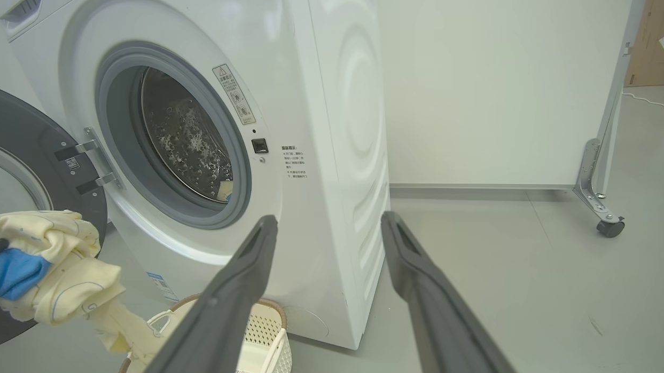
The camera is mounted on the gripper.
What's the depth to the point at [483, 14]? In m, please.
Around 0.743 m
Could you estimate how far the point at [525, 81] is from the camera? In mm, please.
Around 791 mm
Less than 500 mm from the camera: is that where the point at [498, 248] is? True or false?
False
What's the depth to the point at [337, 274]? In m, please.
Around 0.445 m
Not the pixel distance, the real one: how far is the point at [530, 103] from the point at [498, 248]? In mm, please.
Around 468 mm
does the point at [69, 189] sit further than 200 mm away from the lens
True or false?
True
